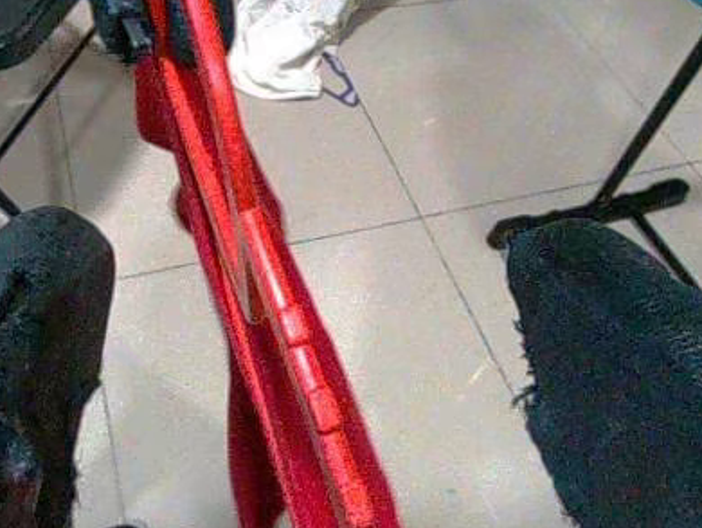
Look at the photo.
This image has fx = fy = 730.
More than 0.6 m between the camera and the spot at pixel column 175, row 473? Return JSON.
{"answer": true}
